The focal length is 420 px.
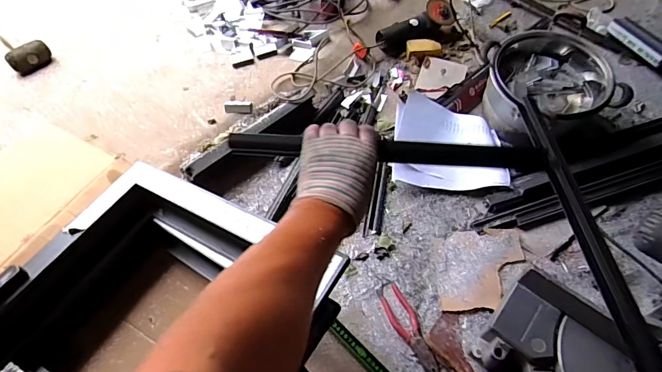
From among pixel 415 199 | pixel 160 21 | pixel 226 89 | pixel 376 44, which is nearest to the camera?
pixel 415 199

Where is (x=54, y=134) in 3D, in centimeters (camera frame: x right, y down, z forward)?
(-67.9, -12.8, 104.9)

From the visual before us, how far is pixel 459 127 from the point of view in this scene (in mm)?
1050

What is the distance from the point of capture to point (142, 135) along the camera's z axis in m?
1.04

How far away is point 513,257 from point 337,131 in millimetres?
565

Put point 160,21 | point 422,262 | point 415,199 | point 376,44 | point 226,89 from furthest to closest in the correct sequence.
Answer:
point 160,21, point 376,44, point 226,89, point 415,199, point 422,262

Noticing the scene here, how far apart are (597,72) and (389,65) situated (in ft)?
1.78

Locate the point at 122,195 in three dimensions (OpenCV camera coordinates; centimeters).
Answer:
(-39.3, 1.8, 80.2)

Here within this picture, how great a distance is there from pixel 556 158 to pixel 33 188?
1031mm

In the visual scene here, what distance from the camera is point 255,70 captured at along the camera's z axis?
115.6 centimetres

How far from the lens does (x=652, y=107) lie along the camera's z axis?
1.13m

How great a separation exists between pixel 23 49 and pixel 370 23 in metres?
1.00

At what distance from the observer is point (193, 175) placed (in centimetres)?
92.9

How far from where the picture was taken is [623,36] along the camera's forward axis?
4.073 ft

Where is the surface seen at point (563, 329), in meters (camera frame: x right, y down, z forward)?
(0.405, 0.250, 0.716)

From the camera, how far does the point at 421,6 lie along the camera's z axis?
1328 mm

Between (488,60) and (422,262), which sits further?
(488,60)

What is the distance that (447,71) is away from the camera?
47.40 inches

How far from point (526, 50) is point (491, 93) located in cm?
20.5

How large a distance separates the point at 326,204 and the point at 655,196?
0.95 m

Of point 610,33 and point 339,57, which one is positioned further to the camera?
point 610,33

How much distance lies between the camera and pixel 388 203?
97.6cm
